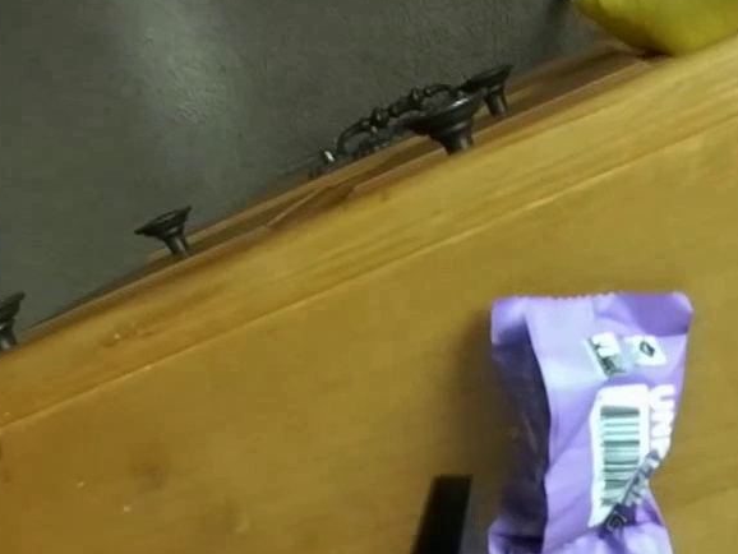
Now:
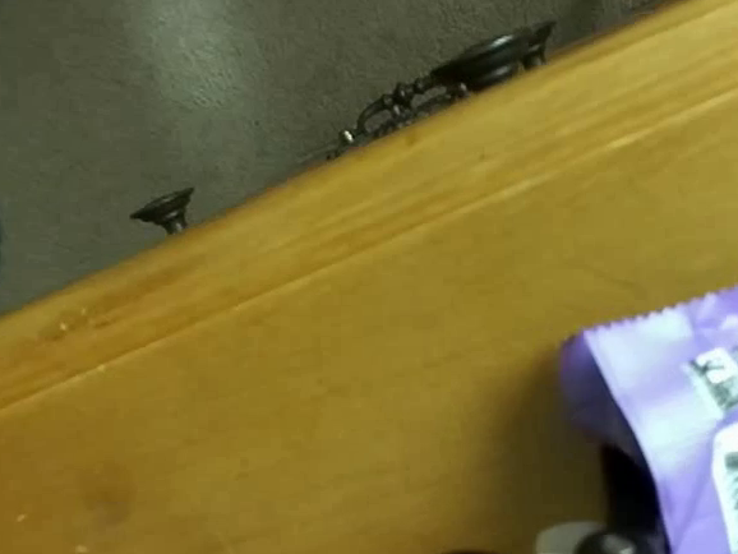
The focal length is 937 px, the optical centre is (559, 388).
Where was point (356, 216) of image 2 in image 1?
[343, 255]
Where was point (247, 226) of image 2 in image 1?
[260, 261]
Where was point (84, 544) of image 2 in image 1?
[129, 504]
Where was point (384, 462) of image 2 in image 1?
[364, 440]
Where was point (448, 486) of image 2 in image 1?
[413, 459]
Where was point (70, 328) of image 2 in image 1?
[124, 337]
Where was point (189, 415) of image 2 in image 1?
[214, 404]
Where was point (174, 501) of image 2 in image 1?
[200, 470]
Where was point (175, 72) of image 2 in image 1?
[163, 86]
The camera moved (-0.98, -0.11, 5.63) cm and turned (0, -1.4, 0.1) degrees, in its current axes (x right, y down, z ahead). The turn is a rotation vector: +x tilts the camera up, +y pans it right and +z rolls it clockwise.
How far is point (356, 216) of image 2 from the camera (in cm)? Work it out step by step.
In image 1: (343, 255)
Lens distortion: small
Without the rotation = (343, 255) rotated by (0, 1.4, -0.1) degrees = (367, 256)
Parallax in y = 256 − 216 = 40 px
Pixels from centre = 256 − 388 = -132 px
Depth = (focal length × move down − pixels from centre × move ahead) ÷ parallax = (937 × (-0.11) − (-132) × 5.63) ÷ 40 = (-103.07 − (-743.16)) ÷ 40 = 640.09 ÷ 40 = 16.0 cm
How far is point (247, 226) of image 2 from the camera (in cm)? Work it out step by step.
In image 1: (260, 261)
Lens distortion: small
Without the rotation = (260, 261) rotated by (0, 1.4, -0.1) degrees = (285, 262)
Parallax in x = 285 − 247 = 38 px
Pixels from centre = 285 − 559 = -274 px
Depth = (focal length × move right − pixels from centre × move ahead) ÷ parallax = (937 × (-0.98) − (-274) × 5.63) ÷ 38 = (-918.26 − (-1542.62)) ÷ 38 = 624.36 ÷ 38 = 16.4 cm
